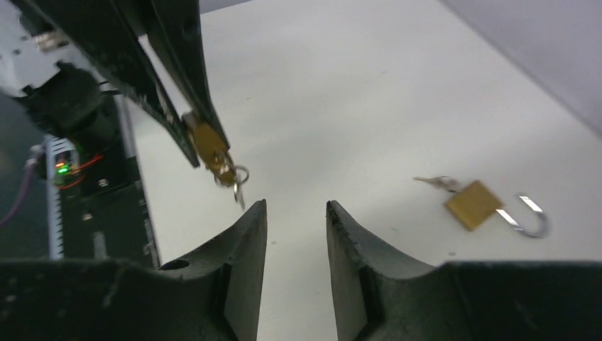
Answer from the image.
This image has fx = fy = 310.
Let me know the depth of the point at 313,239.
A: 0.420 metres
B: 1.394 metres
C: 0.765 metres

A: 0.420 metres

Find the distance between the point at 583,147 and the camera.
A: 0.234 metres
B: 0.491 metres

B: 0.491 metres

I want to know how far the point at 19,255 is from the camera.
A: 0.278 metres
B: 0.128 metres
C: 0.410 metres
D: 0.188 metres

C: 0.410 metres

Q: distance between the point at 313,239 and the point at 84,136?
A: 0.036 metres
B: 0.362 metres
C: 0.168 metres
D: 0.078 metres

B: 0.362 metres

So how far away from us is the point at 373,93 in this picture?
A: 0.553 metres
B: 2.064 metres
C: 1.068 metres
D: 0.286 metres

A: 0.553 metres

Work out how far the point at 84,136 is from the camera's viewpoint.
A: 0.255 metres
B: 0.443 metres
C: 0.147 metres

B: 0.443 metres

Compute the depth of the point at 267,322 in camera coordinates.
A: 0.229 metres
B: 0.369 metres

B: 0.369 metres

